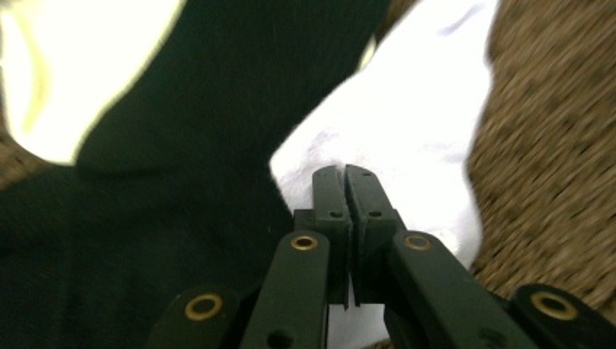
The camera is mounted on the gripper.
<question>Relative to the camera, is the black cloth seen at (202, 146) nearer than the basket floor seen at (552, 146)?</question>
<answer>yes</answer>
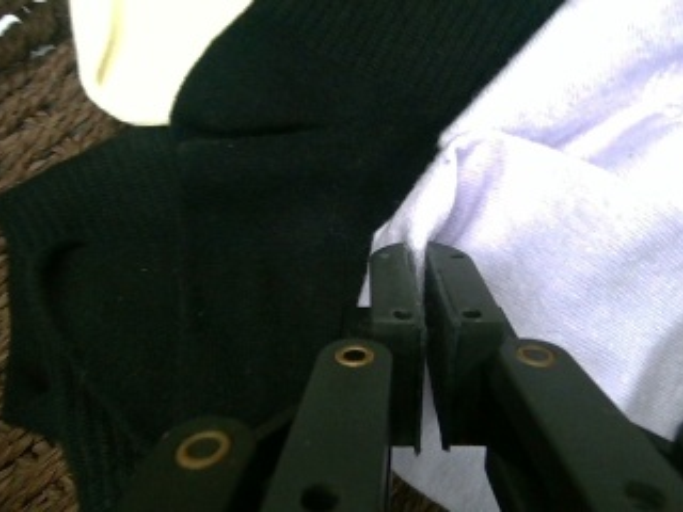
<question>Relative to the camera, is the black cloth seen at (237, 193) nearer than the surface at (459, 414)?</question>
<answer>no</answer>
